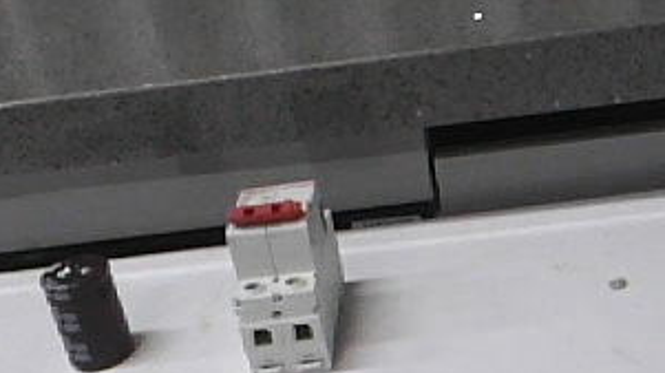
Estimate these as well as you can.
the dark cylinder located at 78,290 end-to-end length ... 0.05 m
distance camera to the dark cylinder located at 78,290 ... 0.48 m
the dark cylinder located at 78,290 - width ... 0.03 m
